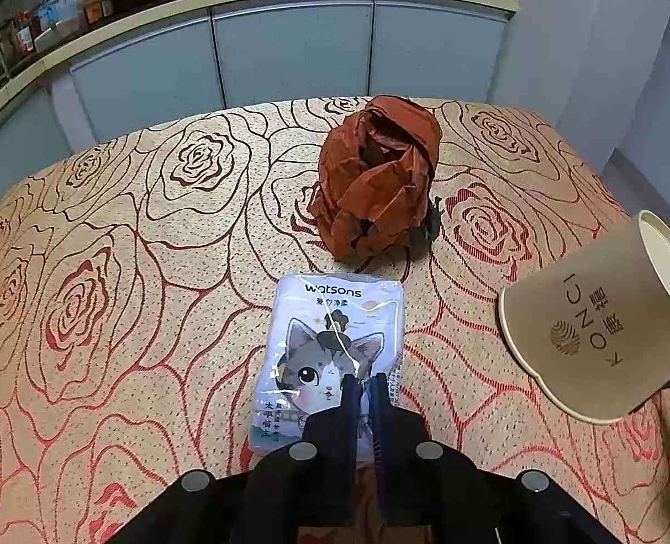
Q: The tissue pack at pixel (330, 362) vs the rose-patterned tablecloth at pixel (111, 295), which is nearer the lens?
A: The tissue pack is closer to the camera.
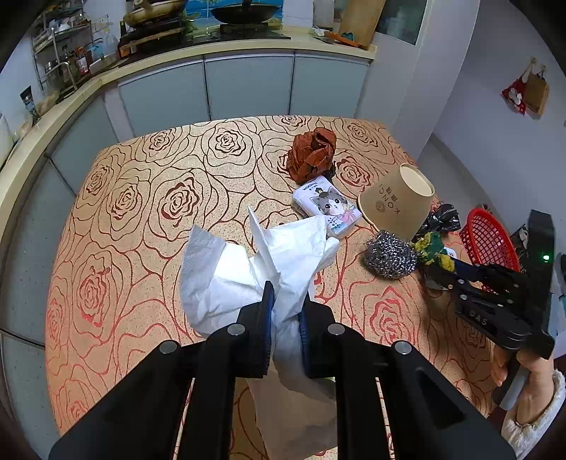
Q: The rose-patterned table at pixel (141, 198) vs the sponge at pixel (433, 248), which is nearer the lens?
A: The sponge is closer to the camera.
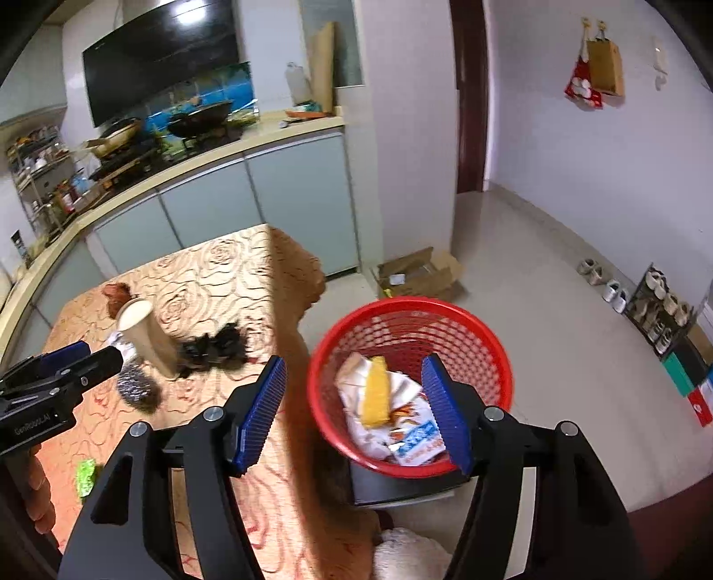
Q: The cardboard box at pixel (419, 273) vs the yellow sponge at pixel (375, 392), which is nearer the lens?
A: The yellow sponge is closer to the camera.
